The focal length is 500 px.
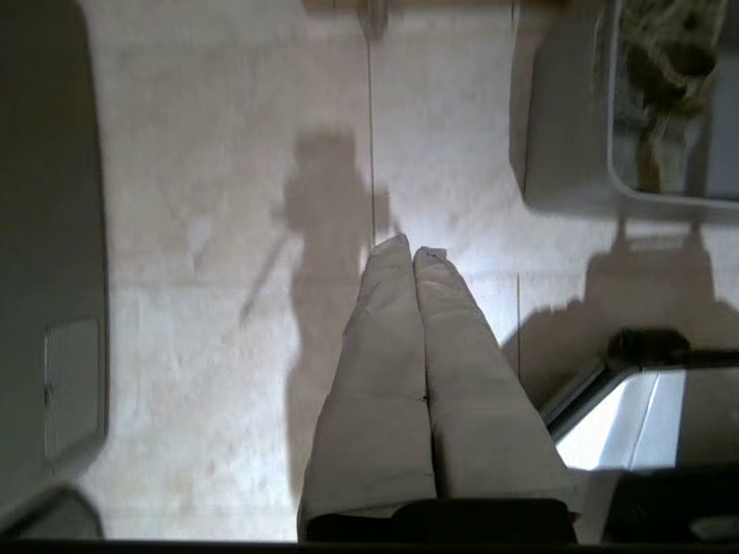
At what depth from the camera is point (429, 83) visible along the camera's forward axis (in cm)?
73.1

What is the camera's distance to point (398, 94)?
0.733m

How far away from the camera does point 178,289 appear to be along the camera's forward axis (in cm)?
75.5

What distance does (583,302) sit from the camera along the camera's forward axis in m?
0.729

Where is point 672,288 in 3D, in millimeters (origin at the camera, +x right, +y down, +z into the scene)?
(438, 17, 726)

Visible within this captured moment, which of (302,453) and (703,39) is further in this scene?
(302,453)

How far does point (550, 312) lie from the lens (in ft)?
2.397

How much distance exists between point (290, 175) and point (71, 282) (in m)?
0.336

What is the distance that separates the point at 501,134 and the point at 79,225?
0.615 metres

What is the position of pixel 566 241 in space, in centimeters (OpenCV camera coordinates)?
(28.3, -5.1, 72.7)

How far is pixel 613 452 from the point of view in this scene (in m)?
0.491

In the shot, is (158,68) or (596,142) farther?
(158,68)

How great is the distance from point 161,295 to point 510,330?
52.9 cm

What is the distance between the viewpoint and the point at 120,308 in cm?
76.1

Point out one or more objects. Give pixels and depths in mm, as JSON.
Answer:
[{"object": "laundry basket", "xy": [561, 138], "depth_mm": 578}]

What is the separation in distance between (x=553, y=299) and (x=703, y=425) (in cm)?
27.6

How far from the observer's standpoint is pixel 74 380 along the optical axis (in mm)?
671
